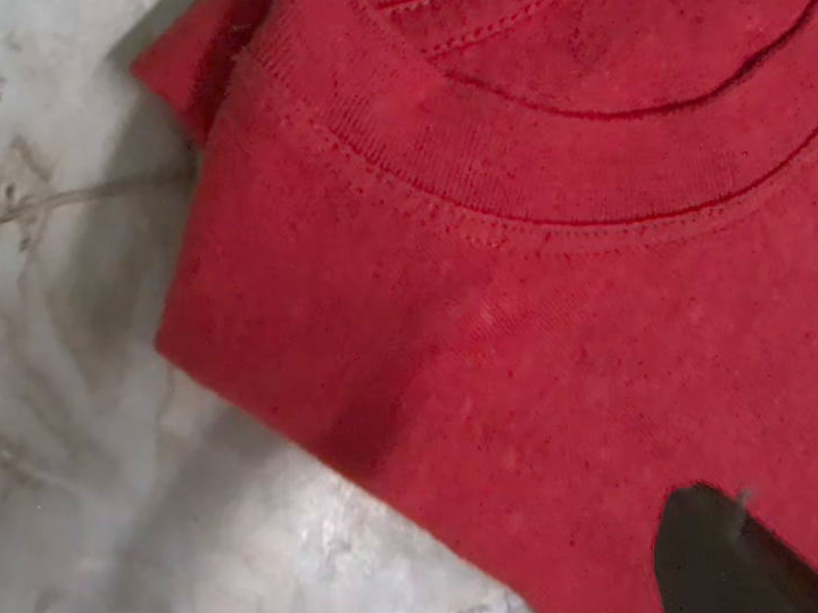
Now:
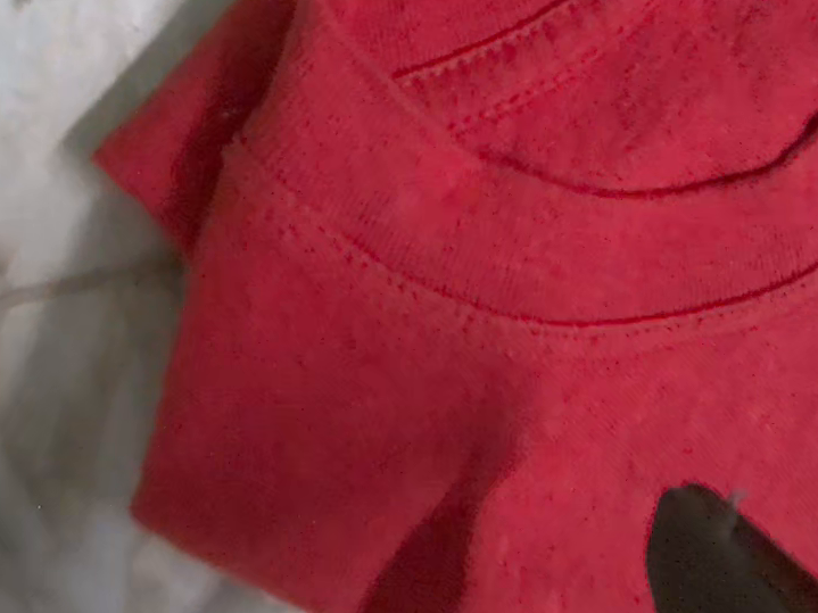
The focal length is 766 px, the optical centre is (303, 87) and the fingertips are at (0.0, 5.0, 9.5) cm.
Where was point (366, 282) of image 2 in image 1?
[349, 169]
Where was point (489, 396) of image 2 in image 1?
[454, 274]
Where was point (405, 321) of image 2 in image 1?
[382, 204]
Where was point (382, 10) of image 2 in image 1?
out of view
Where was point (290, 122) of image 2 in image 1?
[286, 34]
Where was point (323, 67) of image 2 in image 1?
out of view
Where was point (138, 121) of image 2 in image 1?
[160, 45]
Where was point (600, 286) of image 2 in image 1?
[553, 191]
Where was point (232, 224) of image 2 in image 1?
[239, 111]
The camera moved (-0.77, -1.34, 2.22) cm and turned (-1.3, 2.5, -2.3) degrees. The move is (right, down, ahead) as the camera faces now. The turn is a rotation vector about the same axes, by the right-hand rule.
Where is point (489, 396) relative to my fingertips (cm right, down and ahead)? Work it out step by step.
Same point in image 1: (454, 274)
Lens distortion: small
Without the rotation = (454, 274) rotated by (1.3, -2.5, 2.3) degrees = (412, 260)
Shift in y = 260 − 396 = -136 px
Pixels from centre = 260 − 87 = 173 px
Depth = (focal length × move down − pixels from centre × move ahead) / shift = (766 × (-1.34) − 173 × 2.22) / (-136) = (-1026.44 − 384.06) / (-136) = -1410.5 / (-136) = 10.4 cm
Right of the camera ≈ 2.5 cm
Down from the camera ≈ 3.9 cm
Offset = (right, down, depth) − fingertips = (2.5, 3.9, 10.4) − (0.0, 5.0, 9.5) = (2.5, -1.1, 0.9) cm
Would the fingertips close on that exact spot? maybe
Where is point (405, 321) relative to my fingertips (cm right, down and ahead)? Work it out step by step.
Same point in image 1: (382, 204)
Lens distortion: small
Without the rotation = (382, 204) rotated by (1.3, -2.5, 2.3) degrees = (344, 188)
Shift in y = 188 − 321 = -133 px
Pixels from centre = 188 − 87 = 101 px
Depth = (focal length × move down − pixels from centre × move ahead) / shift = (766 × (-1.34) − 101 × 2.22) / (-133) = (-1026.44 − 224.22) / (-133) = -1250.66 / (-133) = 9.4 cm
Right of the camera ≈ 1.3 cm
Down from the camera ≈ 2.7 cm
Offset = (right, down, depth) − fingertips = (1.3, 2.7, 9.4) − (0.0, 5.0, 9.5) = (1.3, -2.3, -0.1) cm
Would the fingertips close on that exact spot? no
